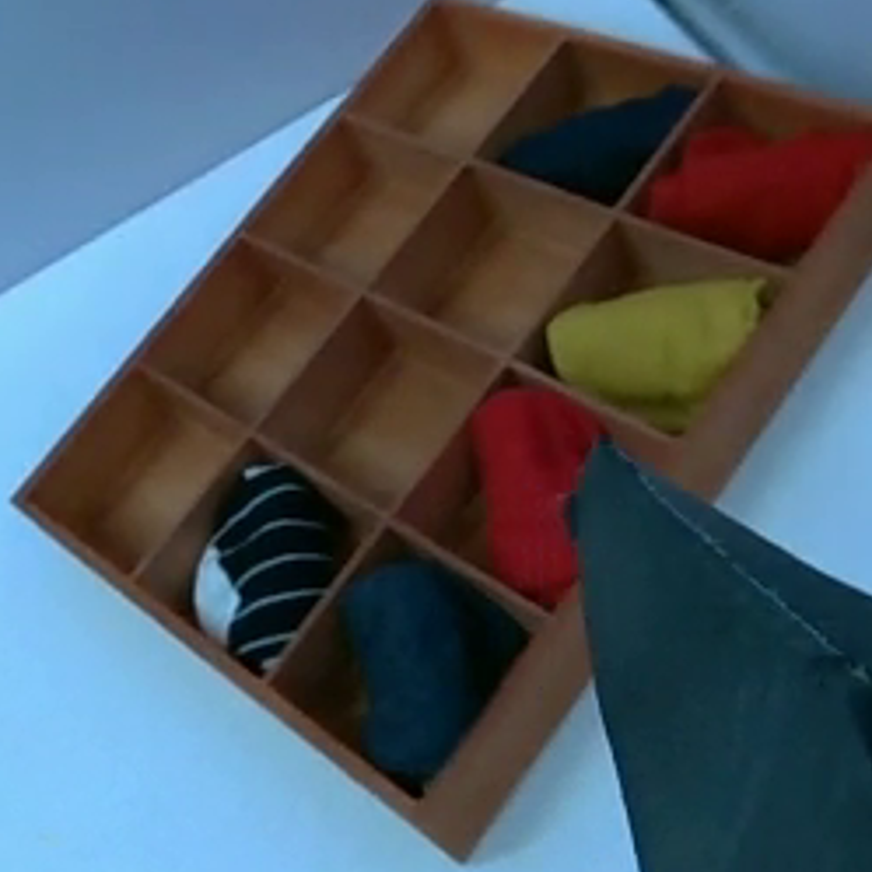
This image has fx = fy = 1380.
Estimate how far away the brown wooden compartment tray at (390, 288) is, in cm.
59.9
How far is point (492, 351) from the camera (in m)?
0.58
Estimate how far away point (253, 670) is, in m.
0.56
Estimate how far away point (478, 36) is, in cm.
71.9
